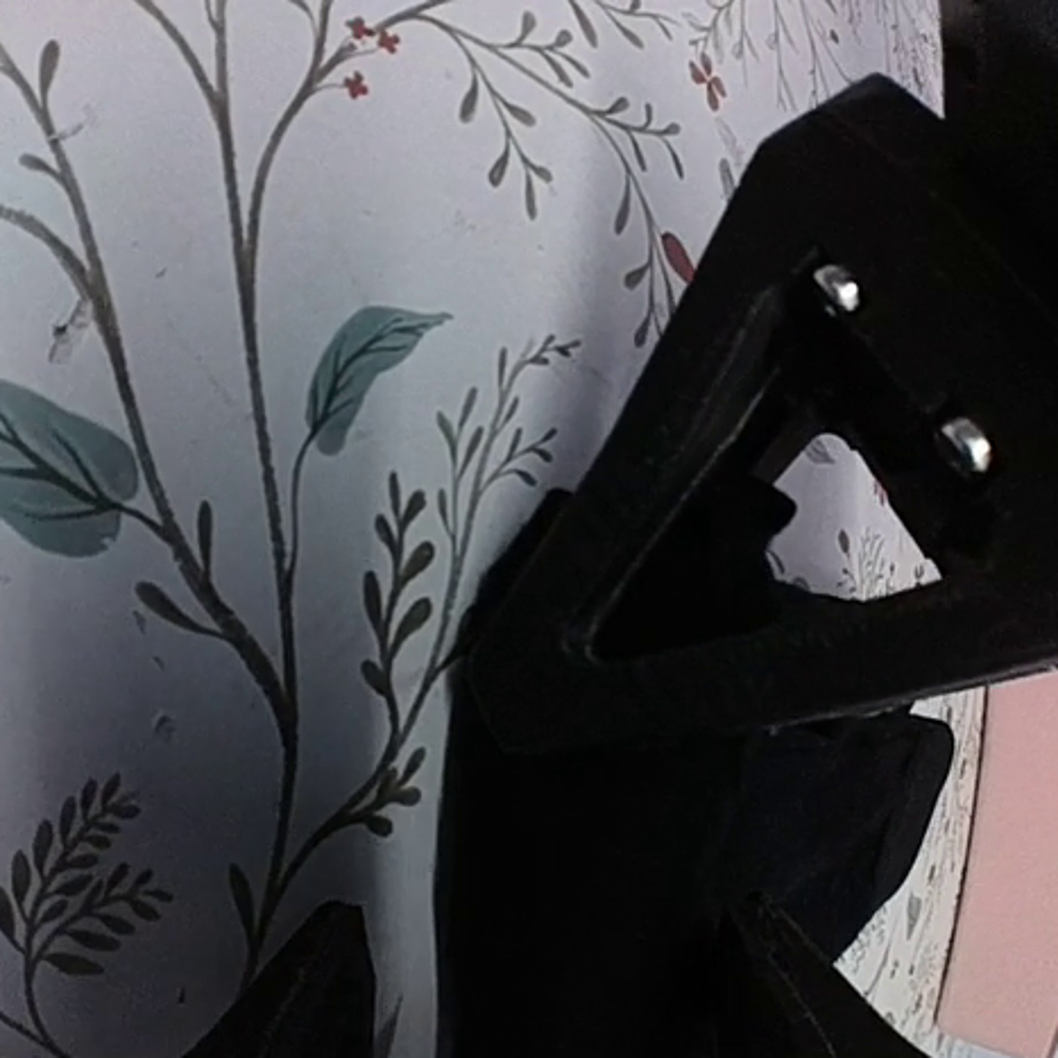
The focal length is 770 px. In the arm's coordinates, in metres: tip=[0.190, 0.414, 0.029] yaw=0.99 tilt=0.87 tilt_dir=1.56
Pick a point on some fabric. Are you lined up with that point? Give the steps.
Fabric: pixel (576, 909)
Going straight down, the gripper lands at: (489, 906)
Gap right in the image ≈ 0.007 m
Gap up in the image ≈ 0.001 m
Image right, in the arm's axes = (cos(yaw), sin(yaw)) = (cos(0.99), sin(0.99)) = (0.549, 0.836)
Image up, in the arm's axes = (-sin(yaw), cos(yaw)) = (-0.836, 0.549)
Move = gap right × image right + gap up × image up = 0.007 × (0.549, 0.836) + 0.001 × (-0.836, 0.549) = (0.003, 0.006) m
New position = tip + move = (0.190, 0.414) + (0.003, 0.006) = (0.193, 0.420) m
Length of the move = √(0.003² + 0.006²) = 0.007 m
Lined up (within 0.02 m)? 0.007 < 0.02, so yes
